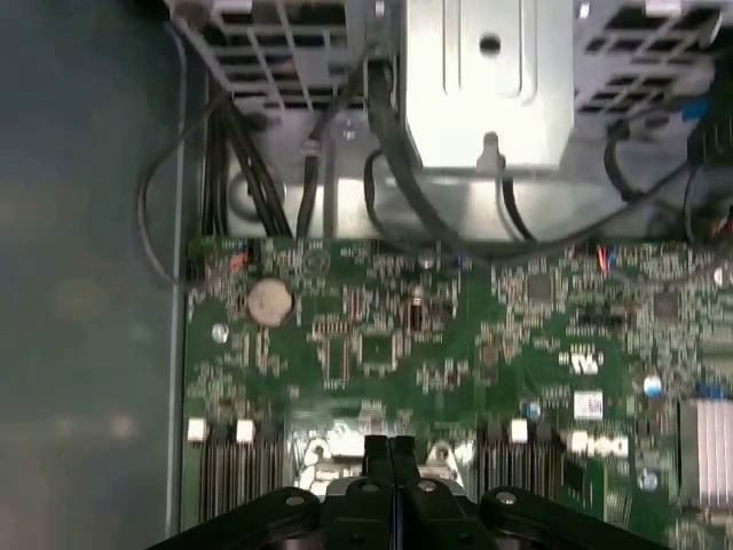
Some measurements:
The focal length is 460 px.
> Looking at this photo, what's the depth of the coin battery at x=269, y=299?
20.3 cm
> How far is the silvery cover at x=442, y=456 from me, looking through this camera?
20.3 cm
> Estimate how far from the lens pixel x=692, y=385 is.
20.4 cm
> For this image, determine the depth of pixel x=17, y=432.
11.1 cm
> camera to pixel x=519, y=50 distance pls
12.9 cm
